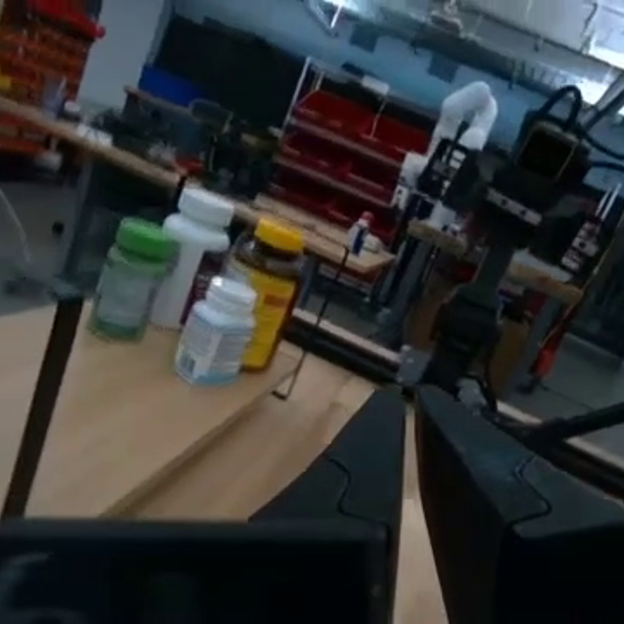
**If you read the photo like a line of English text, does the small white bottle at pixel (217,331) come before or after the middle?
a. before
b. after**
a

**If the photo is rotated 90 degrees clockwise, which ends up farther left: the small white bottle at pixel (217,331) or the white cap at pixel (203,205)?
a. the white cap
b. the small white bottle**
b

